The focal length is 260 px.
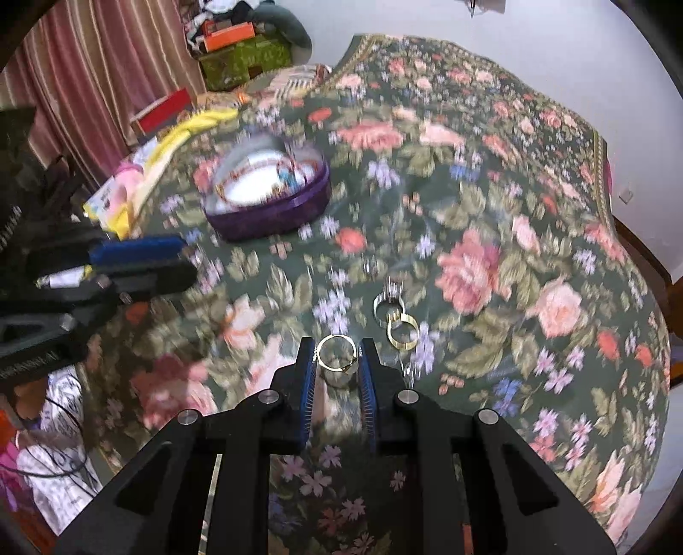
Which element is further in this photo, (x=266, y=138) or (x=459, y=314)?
(x=266, y=138)

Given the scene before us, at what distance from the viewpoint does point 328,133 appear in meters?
0.230

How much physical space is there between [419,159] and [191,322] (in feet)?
0.719

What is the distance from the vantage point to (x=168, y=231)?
205mm

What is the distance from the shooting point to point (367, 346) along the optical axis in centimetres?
11.1

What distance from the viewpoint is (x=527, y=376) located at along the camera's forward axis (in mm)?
105

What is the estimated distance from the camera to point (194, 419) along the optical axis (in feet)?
0.206

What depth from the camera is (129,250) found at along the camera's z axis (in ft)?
0.358

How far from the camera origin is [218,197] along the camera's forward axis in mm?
188

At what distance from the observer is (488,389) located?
0.365ft

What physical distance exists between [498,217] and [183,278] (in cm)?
20.9

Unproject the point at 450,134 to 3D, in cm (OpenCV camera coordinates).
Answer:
(12.3, -15.4, 22.4)

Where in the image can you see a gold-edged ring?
(337, 357)

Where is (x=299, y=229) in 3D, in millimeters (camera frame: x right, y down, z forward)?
(-26, -41, 201)

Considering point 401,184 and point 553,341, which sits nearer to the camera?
point 553,341

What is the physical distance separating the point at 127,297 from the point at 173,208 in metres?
0.172

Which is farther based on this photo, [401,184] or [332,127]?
[332,127]

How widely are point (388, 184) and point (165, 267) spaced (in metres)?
0.163
